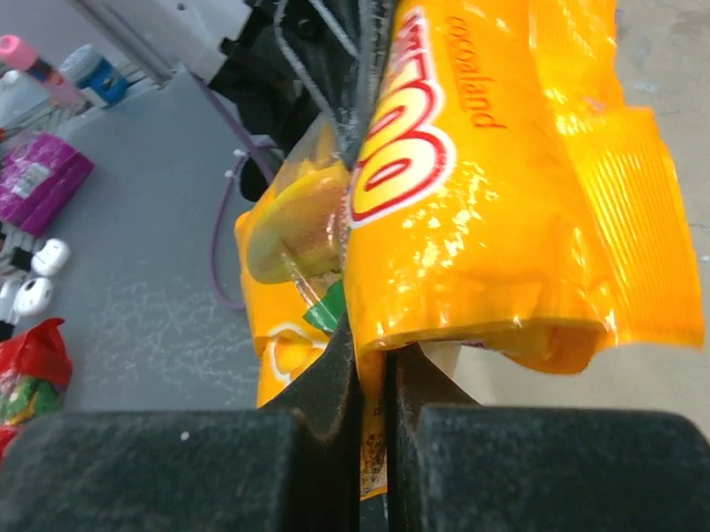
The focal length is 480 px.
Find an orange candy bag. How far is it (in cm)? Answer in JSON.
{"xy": [489, 200], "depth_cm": 9.5}
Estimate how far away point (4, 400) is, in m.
0.461
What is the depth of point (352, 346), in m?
0.109
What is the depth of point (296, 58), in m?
0.180
